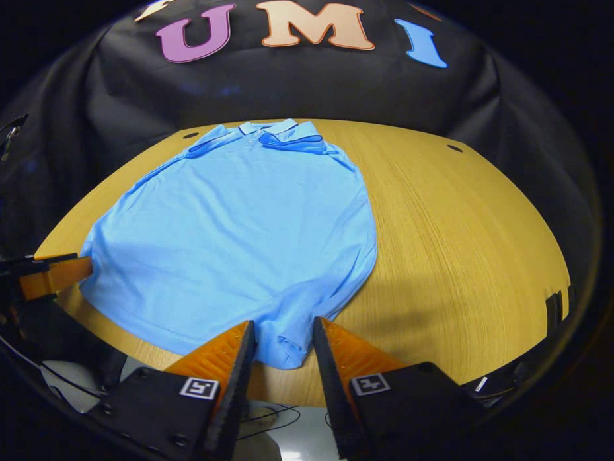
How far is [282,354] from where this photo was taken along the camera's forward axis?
116 millimetres

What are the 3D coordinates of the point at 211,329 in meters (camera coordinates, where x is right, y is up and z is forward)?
(-0.068, -0.083, 0.129)

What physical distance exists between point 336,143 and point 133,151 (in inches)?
30.32

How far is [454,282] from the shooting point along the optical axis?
162mm

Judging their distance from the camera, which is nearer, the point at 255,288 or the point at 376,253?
the point at 255,288

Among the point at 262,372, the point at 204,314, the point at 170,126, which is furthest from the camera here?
the point at 170,126

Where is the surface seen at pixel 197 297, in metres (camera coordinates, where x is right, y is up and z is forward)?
(-0.088, -0.062, 0.148)

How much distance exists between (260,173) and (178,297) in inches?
8.91

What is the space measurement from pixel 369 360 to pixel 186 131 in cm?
80.8

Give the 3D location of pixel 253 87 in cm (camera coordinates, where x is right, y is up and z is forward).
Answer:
(-15.3, 53.2, 52.4)

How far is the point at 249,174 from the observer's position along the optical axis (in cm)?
29.8

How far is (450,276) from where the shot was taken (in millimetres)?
167

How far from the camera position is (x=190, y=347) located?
0.113 m

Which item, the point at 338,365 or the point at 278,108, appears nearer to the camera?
the point at 338,365

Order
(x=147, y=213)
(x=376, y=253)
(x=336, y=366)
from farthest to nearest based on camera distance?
(x=147, y=213), (x=376, y=253), (x=336, y=366)

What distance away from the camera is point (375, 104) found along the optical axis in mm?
568

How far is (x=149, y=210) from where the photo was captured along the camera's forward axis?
9.19 inches

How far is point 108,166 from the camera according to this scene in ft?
1.804

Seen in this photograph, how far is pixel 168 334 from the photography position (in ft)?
0.388

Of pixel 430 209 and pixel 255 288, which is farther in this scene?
pixel 430 209

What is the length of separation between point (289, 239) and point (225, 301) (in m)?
0.088

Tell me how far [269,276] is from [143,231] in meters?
0.175

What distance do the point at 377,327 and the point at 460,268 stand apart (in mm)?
118
